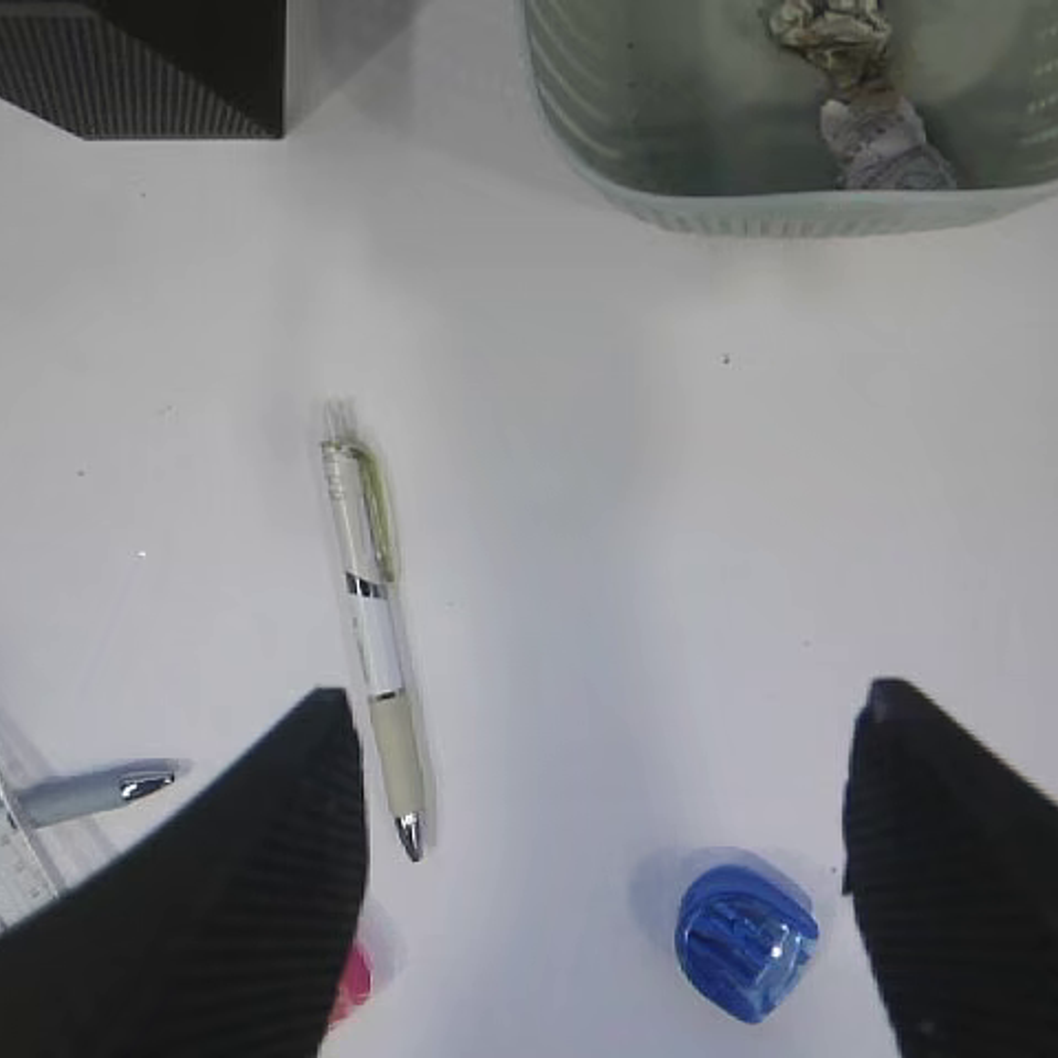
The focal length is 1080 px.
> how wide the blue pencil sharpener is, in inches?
1.6
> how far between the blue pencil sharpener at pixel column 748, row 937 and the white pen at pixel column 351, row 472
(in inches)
7.5
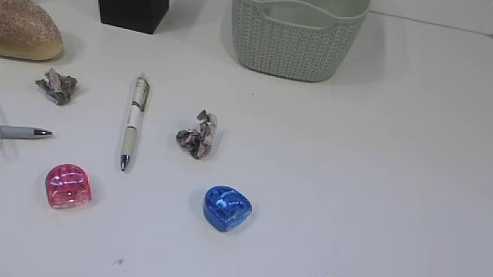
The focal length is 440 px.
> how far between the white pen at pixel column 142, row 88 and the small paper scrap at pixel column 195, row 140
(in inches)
4.2
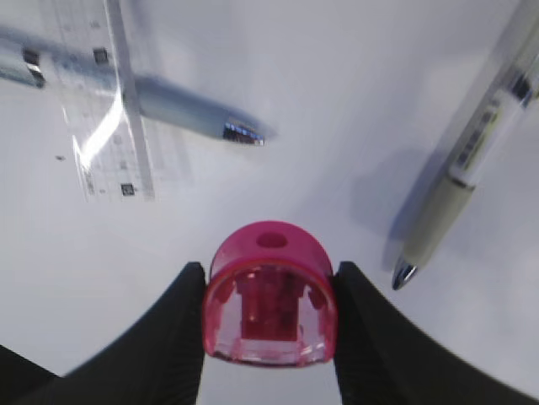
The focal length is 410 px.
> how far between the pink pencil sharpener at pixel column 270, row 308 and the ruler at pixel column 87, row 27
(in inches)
4.8
